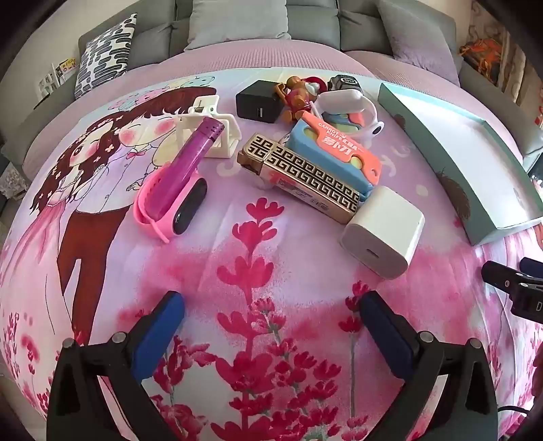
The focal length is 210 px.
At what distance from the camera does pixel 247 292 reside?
10.5cm

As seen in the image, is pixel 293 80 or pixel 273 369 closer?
pixel 273 369

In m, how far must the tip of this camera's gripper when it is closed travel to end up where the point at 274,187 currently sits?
0.07

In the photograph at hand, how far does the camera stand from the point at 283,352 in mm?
89

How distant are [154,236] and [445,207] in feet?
0.74

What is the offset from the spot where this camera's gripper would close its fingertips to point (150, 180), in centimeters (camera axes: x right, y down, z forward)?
(-9.0, -7.5, 0.5)

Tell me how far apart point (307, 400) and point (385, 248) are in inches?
3.34

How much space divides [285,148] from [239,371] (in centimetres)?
12.7

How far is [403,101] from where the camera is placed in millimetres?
211

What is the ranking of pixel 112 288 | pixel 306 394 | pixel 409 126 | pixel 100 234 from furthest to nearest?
pixel 409 126 > pixel 100 234 > pixel 112 288 > pixel 306 394

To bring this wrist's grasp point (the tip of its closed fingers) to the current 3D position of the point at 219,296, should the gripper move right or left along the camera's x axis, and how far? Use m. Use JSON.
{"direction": "left", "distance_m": 0.027}

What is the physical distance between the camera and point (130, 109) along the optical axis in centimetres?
22.7

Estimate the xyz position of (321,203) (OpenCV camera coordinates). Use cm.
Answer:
(3.1, -1.9, 12.3)

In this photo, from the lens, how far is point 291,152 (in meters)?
0.12

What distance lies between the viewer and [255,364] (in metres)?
0.09

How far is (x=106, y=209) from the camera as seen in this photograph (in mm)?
138

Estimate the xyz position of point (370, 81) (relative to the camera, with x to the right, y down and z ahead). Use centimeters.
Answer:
(17.8, -27.1, 26.7)

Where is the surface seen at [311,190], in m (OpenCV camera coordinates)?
(0.024, -0.025, 0.118)

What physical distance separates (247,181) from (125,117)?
244mm

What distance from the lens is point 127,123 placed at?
0.20m

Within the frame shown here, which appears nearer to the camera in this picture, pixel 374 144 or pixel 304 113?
pixel 304 113

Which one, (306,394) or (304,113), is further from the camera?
(304,113)

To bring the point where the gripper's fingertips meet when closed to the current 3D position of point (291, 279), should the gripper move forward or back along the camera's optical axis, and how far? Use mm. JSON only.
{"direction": "back", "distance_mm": 22}

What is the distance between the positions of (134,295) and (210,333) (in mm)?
54

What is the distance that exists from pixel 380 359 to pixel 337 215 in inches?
3.47

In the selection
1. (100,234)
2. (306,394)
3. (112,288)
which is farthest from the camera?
(100,234)

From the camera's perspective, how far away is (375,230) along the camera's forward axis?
0.10 metres
